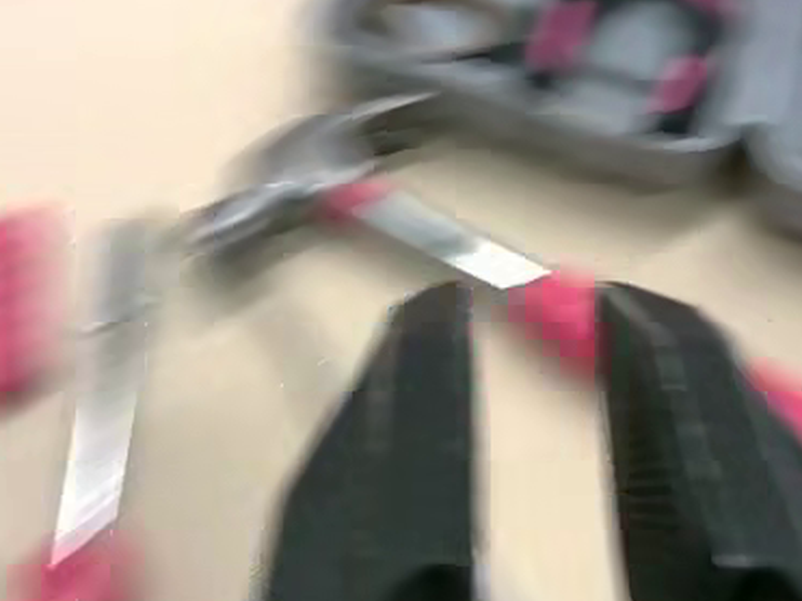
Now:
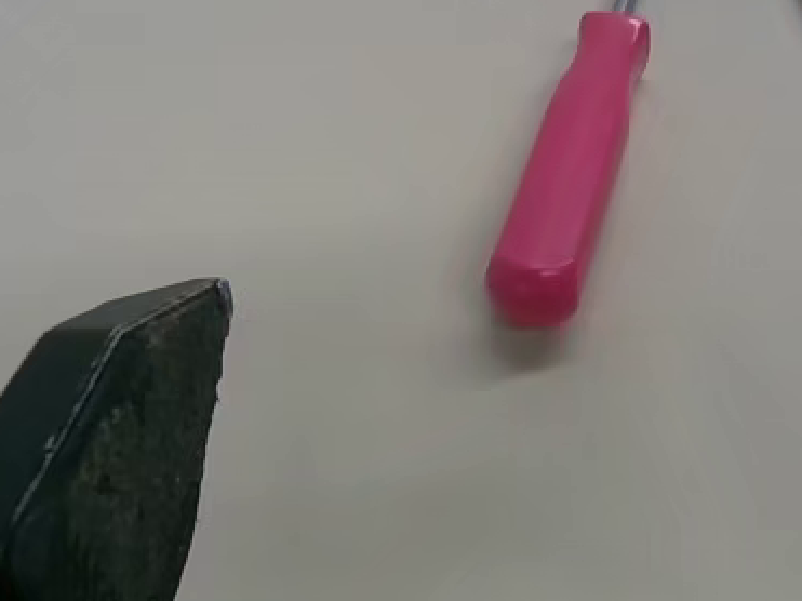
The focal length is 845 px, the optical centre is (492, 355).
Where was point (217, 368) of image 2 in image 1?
on the gripper
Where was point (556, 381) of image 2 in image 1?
out of view
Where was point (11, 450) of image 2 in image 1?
on the gripper
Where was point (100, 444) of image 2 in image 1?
on the gripper
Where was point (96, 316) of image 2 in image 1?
on the gripper
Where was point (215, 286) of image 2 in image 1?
out of view
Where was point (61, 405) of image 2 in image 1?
on the gripper
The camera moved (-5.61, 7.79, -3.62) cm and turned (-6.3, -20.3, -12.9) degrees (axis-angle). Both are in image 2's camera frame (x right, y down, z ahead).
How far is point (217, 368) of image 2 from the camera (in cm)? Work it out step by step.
Match in image 1: it moves with the camera, so can't triangulate
Estimated depth ≈ 9.7 cm
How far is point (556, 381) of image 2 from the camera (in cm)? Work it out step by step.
Match in image 1: out of view, so can't triangulate
Estimated depth ≈ 18.6 cm
